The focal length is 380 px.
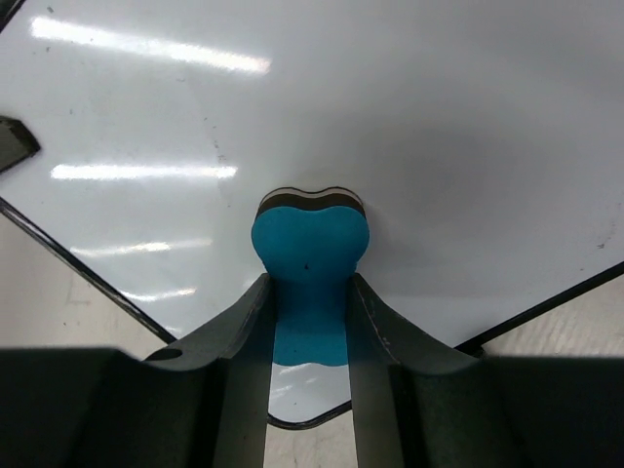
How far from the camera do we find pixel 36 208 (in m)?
0.14

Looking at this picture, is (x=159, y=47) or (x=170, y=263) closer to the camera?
(x=159, y=47)

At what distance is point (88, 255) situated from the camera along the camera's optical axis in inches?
5.85

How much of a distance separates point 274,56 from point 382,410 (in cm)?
10.3

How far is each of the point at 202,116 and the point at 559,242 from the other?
0.14 metres

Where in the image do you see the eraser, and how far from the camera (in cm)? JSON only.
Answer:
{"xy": [310, 263], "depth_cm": 13.1}

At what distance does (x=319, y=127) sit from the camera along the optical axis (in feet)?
0.42

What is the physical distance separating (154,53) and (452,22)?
0.09 metres

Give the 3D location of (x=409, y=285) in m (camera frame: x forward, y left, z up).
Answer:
(0.157, -0.039, -0.019)

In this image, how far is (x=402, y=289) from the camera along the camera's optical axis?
15.7 cm

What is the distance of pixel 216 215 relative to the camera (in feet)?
0.47

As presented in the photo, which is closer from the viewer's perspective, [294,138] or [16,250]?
[294,138]

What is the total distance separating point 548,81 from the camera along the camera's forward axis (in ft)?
0.40

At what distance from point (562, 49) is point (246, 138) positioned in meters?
0.10

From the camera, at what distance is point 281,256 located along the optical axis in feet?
0.43

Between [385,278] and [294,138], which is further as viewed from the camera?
[385,278]

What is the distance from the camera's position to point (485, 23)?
0.11 m

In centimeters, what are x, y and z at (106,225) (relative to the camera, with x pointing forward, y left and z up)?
(14.3, 7.8, 0.5)
